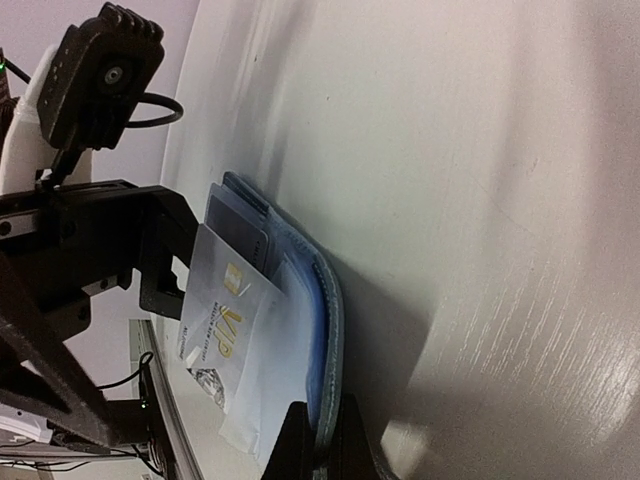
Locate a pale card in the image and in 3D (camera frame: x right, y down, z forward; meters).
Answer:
[230, 300], at (-0.032, 0.023, 0.128)

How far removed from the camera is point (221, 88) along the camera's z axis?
0.768 feet

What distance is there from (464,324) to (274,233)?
0.264 feet

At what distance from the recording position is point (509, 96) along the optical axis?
0.191 ft

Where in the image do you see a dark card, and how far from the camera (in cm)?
(240, 229), 14.8 cm

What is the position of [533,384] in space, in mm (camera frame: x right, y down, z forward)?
(41, 27, 51)

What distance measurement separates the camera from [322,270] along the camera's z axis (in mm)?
104

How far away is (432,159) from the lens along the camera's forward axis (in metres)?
0.076

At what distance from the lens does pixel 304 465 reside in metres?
0.065

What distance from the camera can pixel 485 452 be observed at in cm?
5.7

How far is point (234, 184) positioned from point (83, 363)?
1.860 ft

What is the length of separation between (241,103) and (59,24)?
434mm

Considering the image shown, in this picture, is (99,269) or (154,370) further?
(154,370)

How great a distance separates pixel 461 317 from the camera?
67 mm

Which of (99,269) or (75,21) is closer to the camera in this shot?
(99,269)

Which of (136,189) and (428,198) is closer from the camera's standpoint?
(428,198)

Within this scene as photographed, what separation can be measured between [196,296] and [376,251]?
0.271ft

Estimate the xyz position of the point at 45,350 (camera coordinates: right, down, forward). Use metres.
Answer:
(-0.071, 0.029, 0.069)

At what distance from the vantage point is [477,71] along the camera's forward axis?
0.212ft
